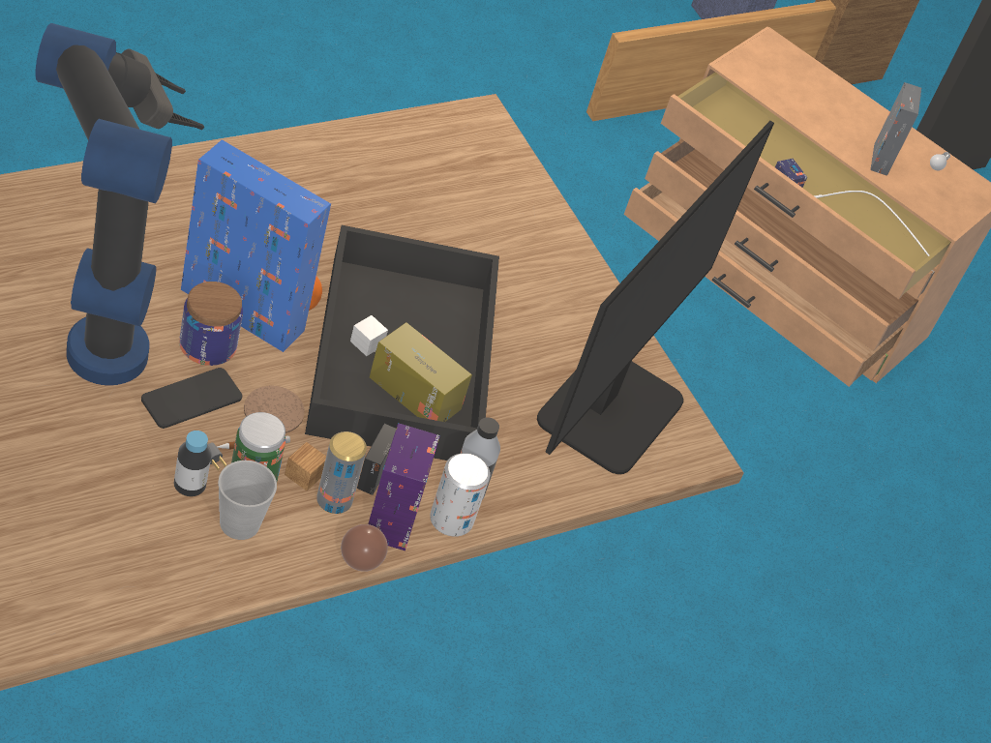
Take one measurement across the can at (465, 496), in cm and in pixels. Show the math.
Actual size ≈ 6.4 cm
Endpoints: (438, 487), (481, 502)
Size in pixels = √((481 - 438)² + (502 - 487)²) = 46 px
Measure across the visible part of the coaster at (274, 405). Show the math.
Actual size ≈ 9.0 cm
Endpoints: (248, 395), (303, 417)
Size in pixels = √((303 - 248)² + (417 - 395)²) = 59 px
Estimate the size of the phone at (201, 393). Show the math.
Actual size ≈ 13.8 cm
Endpoints: (149, 412), (233, 383)
Size in pixels = √((233 - 149)² + (412 - 383)²) = 89 px
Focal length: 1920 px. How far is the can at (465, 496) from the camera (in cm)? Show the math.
Distance = focal length × actual size / size in pixels = 1920 × 6.4 / 46 = 267.1 cm
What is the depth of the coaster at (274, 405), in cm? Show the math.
Distance = focal length × actual size / size in pixels = 1920 × 9.0 / 59 = 292.9 cm
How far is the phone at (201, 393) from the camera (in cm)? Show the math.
Distance = focal length × actual size / size in pixels = 1920 × 13.8 / 89 = 297.7 cm
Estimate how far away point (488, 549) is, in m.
2.828
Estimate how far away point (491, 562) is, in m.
3.778
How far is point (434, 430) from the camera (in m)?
2.851
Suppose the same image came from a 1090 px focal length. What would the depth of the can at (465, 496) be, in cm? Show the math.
Distance = focal length × actual size / size in pixels = 1090 × 6.4 / 46 = 151.7 cm
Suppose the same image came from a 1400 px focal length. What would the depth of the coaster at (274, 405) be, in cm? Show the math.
Distance = focal length × actual size / size in pixels = 1400 × 9.0 / 59 = 213.6 cm
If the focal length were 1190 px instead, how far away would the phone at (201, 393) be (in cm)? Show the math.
Distance = focal length × actual size / size in pixels = 1190 × 13.8 / 89 = 184.5 cm
